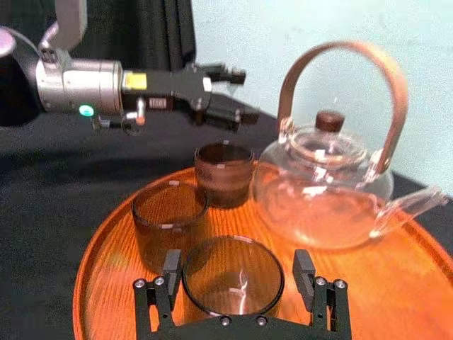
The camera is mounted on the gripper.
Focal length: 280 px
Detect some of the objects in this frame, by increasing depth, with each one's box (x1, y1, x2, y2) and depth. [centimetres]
brown glass cup: [183, 236, 285, 322], 22.3 cm
orange wooden tray: [73, 169, 453, 340], 24.2 cm
clear glass teapot: [251, 41, 448, 249], 25.4 cm
brown glass cup: [132, 181, 208, 273], 28.6 cm
brown glass cup: [195, 141, 254, 208], 30.3 cm

